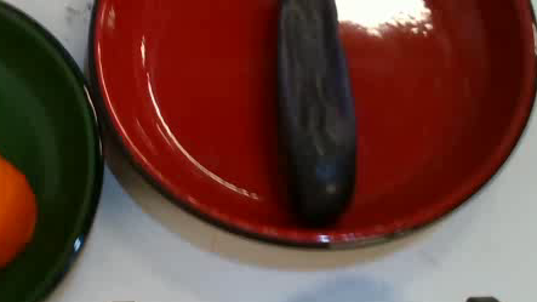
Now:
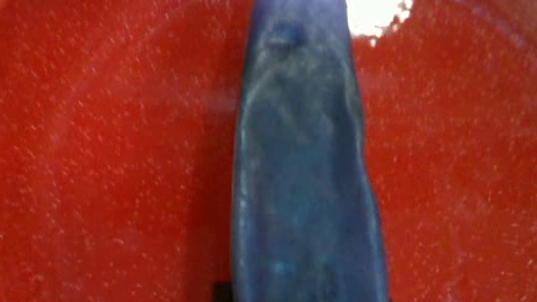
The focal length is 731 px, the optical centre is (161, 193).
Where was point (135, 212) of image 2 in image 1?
[206, 46]
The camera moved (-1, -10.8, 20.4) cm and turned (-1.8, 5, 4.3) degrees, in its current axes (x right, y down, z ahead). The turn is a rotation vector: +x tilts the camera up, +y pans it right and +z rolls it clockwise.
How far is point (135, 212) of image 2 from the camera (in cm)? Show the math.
In image 1: (206, 46)
Lens distortion: small
Corrected for the turn = (206, 46) rotated by (1.8, -5, -4.3) degrees = (130, 22)
Parallax in y = 22 - 212 = -190 px
Pixels from centre = 22 - 193 = -171 px
Depth = (focal length * move down - pixels from centre * move ahead) / parallax = (731 * (-10.8) - (-171) * 20.4) / (-190) = (-7894.8 - (-3488.4)) / (-190) = -4406.4 / (-190) = 23.2 cm
